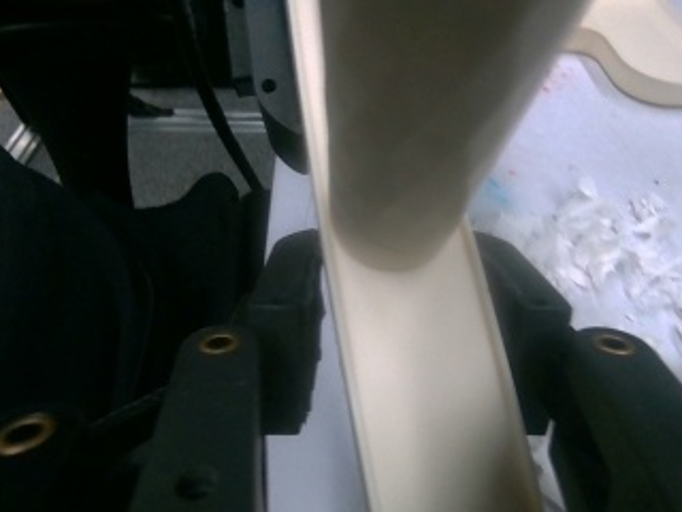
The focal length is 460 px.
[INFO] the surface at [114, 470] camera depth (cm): 6.1
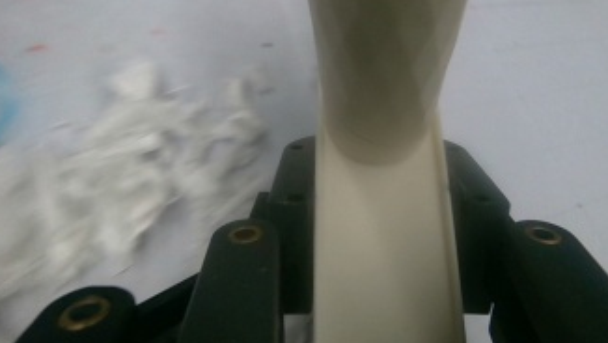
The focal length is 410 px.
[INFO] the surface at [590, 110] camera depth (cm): 20.5
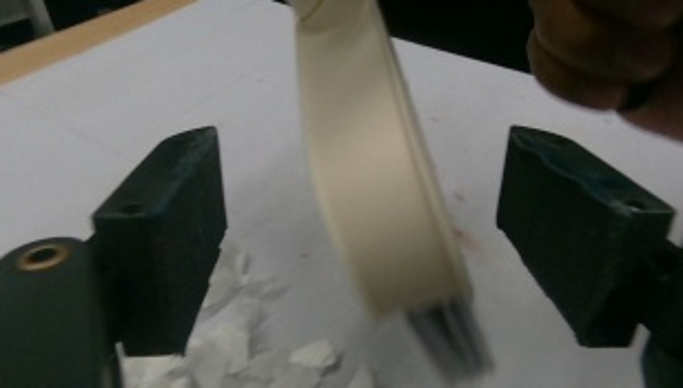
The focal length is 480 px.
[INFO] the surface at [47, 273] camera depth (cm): 6.9
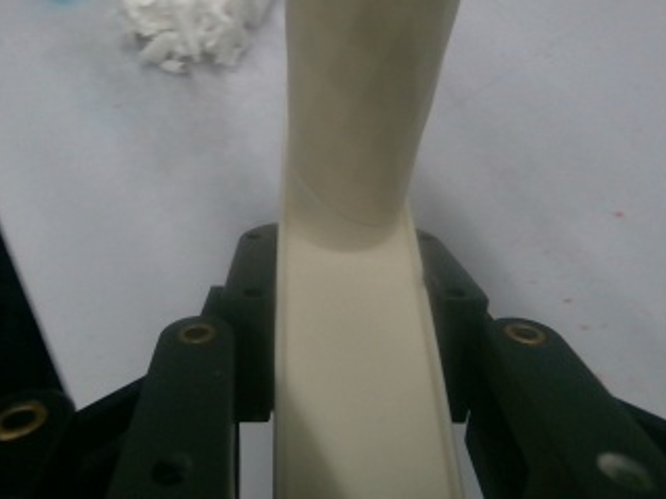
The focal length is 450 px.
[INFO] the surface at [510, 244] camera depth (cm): 19.6
